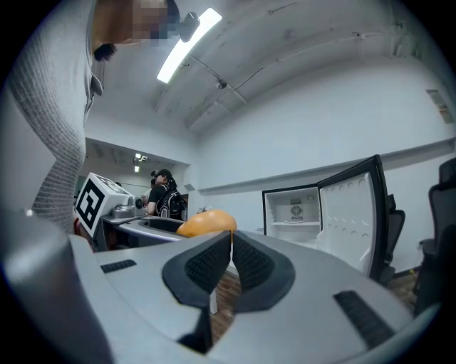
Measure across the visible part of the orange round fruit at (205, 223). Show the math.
True size: about 6.6 cm
Endpoints: (186, 221), (237, 227)
Apparent size = sqrt((237 - 186)^2 + (227 - 221)^2) = 51 px
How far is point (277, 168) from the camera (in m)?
1.362
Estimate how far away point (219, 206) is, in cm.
210.0
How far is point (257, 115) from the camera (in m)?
1.700
